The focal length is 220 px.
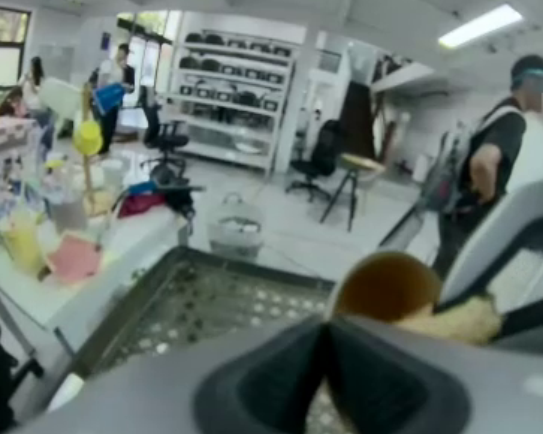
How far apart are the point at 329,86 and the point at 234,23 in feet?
6.959

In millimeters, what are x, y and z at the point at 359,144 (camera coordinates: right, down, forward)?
(1647, -1399, 3913)

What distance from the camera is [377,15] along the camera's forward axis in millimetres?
2274

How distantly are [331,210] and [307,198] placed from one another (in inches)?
16.08

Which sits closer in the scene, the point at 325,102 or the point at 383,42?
the point at 383,42

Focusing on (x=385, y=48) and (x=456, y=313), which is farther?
(x=385, y=48)

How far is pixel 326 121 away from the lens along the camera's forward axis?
3.031 metres

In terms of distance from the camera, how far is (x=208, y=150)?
12.015ft

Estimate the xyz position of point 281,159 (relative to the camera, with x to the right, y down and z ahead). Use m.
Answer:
(0.159, -0.970, 3.724)

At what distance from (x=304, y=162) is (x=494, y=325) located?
3156mm

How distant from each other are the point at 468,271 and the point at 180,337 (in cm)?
52.6

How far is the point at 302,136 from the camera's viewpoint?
3973 millimetres

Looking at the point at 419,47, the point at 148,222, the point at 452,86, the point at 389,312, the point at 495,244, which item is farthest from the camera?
the point at 452,86

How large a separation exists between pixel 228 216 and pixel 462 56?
4039 millimetres

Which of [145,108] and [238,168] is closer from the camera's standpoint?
[145,108]

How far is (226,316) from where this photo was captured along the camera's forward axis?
0.521m

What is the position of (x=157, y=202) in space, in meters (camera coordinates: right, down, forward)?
(-0.339, -0.040, 0.659)

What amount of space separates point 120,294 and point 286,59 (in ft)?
12.004

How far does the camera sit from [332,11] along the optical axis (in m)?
2.583

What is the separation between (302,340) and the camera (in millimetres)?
93

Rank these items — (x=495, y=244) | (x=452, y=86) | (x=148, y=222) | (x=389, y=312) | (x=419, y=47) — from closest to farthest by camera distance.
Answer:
(x=495, y=244) < (x=389, y=312) < (x=148, y=222) < (x=419, y=47) < (x=452, y=86)

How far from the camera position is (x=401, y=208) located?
3.378 metres

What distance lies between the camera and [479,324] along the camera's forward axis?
7.1 cm
